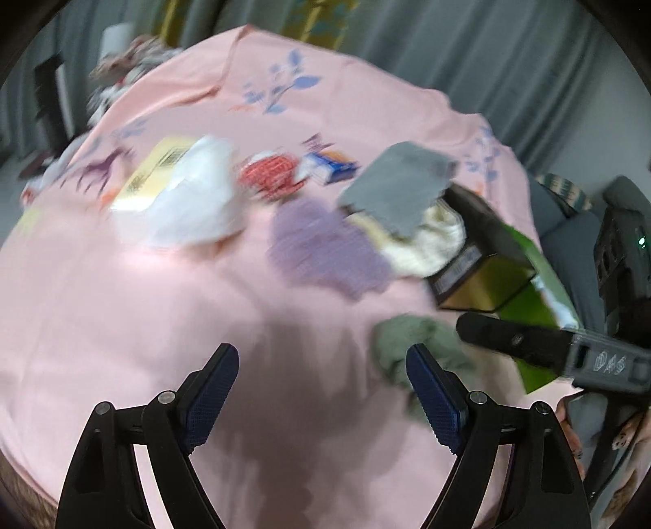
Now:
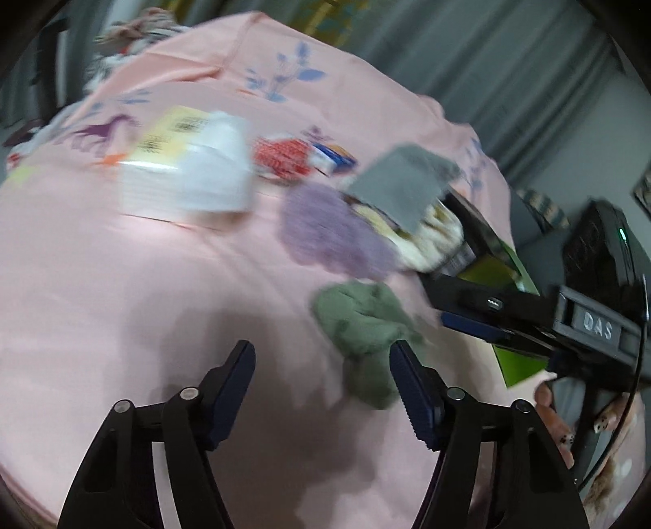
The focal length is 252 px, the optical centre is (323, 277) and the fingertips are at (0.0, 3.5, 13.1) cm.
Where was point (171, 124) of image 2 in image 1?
[156, 159]
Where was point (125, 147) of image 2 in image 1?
[122, 182]
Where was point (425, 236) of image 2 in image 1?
[425, 240]
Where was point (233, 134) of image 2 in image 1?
[210, 163]
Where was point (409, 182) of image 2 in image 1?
[404, 185]
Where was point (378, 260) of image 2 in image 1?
[372, 270]
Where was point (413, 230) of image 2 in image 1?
[411, 235]
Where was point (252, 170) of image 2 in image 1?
[237, 194]
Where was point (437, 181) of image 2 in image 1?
[433, 181]
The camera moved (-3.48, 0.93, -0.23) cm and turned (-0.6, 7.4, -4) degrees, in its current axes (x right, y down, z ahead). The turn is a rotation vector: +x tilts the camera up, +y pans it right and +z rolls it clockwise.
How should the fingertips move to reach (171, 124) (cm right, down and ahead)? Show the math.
In image 1: (156, 159)
Lens distortion: too large to triangulate
Depth ≈ 15.1 cm
Right of the camera ≈ -12.6 cm
Down from the camera ≈ -12.7 cm
Offset = (right, down, depth) − fingertips = (-12.6, -12.7, 15.1) − (0.0, 3.5, 13.1) = (-12.6, -16.2, 2.0) cm
Between the fingers? no
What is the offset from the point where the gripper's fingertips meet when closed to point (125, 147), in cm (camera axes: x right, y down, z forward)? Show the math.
In image 1: (122, 182)
Lens distortion: large, but it mostly cancels out here
Without the rotation = (122, 182) rotated by (0.6, -7.4, 4) degrees = (70, 150)
Shift in x = 70 − 125 = -55 px
Pixels from centre = 70 − 323 = -253 px
Depth = (focal length × move right − pixels from centre × move ahead) / shift = (252 × (-3.48) − (-253) × (-0.23)) / (-55) = (-876.96 − 58.19) / (-55) = -935.15 / (-55) = 17.0 cm
Right of the camera ≈ -20.2 cm
Down from the camera ≈ -13.3 cm
Offset = (right, down, depth) − fingertips = (-20.2, -13.3, 17.0) − (0.0, 3.5, 13.1) = (-20.2, -16.8, 3.9) cm
Between the fingers? no
